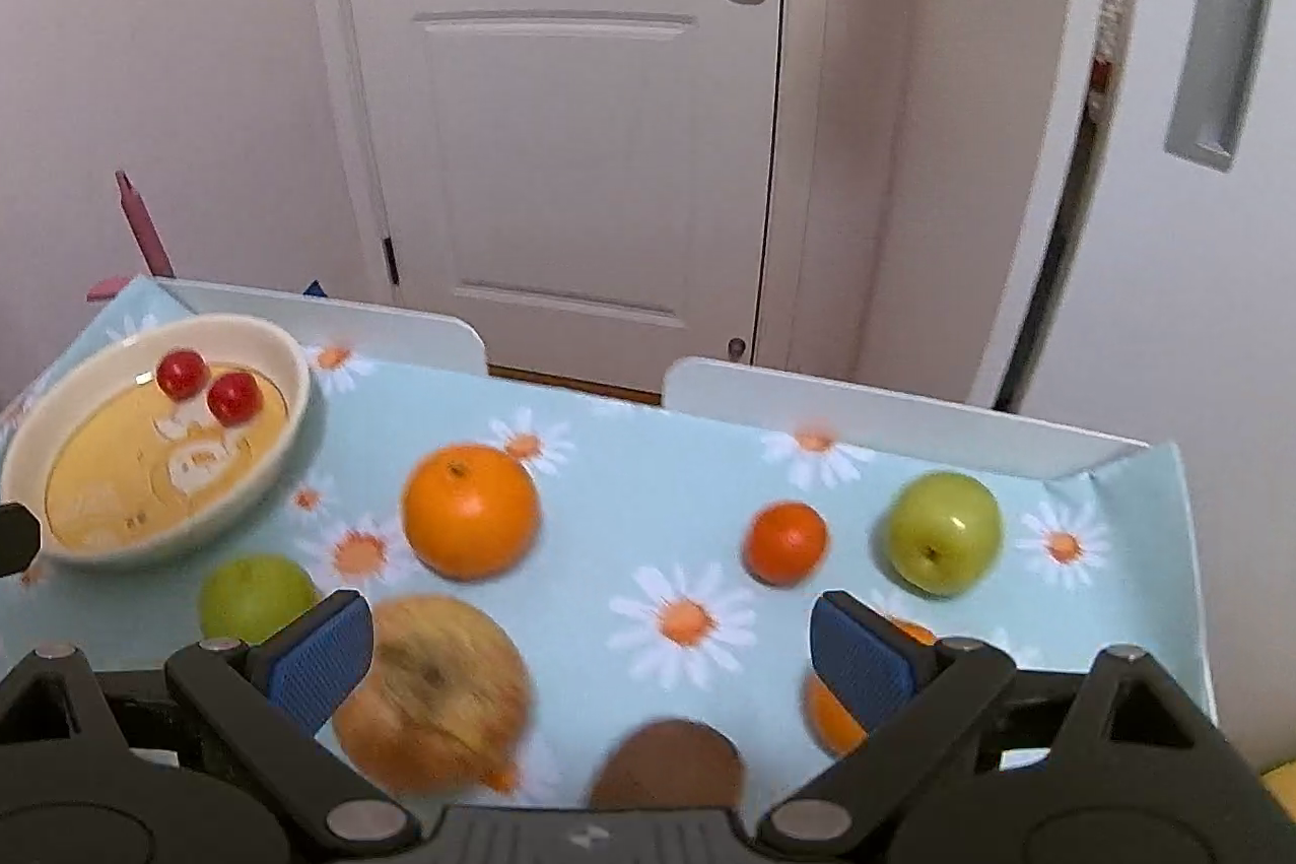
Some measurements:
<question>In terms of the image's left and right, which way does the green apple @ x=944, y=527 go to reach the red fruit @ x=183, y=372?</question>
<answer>Left.</answer>
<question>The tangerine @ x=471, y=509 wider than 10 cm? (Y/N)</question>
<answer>N.</answer>
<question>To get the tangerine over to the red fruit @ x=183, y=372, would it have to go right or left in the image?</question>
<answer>Left.</answer>
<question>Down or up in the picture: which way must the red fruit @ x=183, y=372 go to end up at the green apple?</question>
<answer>Down.</answer>
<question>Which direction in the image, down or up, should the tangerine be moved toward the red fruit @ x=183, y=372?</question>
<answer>Up.</answer>
